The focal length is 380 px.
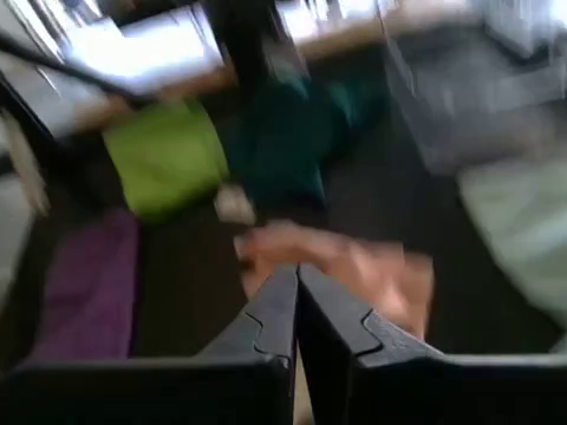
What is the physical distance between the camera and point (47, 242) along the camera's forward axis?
49.4 cm

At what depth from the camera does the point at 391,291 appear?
0.325 metres

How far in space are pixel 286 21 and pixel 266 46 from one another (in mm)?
113

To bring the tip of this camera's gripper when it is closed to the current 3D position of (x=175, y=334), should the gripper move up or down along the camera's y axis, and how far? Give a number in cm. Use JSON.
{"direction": "down", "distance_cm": 10.1}

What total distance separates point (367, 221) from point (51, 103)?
544 millimetres

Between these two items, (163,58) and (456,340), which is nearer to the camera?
(456,340)

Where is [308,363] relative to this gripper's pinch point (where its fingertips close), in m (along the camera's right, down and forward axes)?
(0.001, 0.015, -0.020)

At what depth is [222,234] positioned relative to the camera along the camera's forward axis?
0.444 m

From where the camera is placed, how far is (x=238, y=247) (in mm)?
404

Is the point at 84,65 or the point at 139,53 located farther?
the point at 139,53

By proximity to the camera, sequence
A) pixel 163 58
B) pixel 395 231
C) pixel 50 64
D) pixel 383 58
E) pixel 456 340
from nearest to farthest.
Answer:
1. pixel 456 340
2. pixel 395 231
3. pixel 50 64
4. pixel 383 58
5. pixel 163 58

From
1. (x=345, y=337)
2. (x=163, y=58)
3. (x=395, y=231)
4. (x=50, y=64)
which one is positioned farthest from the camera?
(x=163, y=58)

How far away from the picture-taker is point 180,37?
0.790 m

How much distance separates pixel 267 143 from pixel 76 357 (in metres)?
0.317

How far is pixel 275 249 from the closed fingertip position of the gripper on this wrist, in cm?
26.0

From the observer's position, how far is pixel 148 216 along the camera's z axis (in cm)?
48.1

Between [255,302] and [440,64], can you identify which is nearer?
[255,302]

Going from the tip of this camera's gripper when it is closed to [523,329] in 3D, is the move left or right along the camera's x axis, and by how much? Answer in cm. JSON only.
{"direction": "right", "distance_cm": 18.9}

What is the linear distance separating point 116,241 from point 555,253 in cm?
44.6

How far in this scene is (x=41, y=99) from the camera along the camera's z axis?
1.914 ft

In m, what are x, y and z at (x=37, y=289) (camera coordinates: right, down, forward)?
(-0.297, 0.093, 0.445)

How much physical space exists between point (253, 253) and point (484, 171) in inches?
10.40

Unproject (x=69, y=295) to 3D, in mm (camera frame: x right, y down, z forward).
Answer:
(-233, 91, 404)

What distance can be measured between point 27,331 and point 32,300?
0.133 ft

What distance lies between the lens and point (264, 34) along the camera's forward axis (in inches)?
22.32

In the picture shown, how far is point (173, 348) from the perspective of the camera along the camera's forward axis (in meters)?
0.365

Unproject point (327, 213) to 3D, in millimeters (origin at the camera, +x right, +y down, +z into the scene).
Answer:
(49, 1, 435)
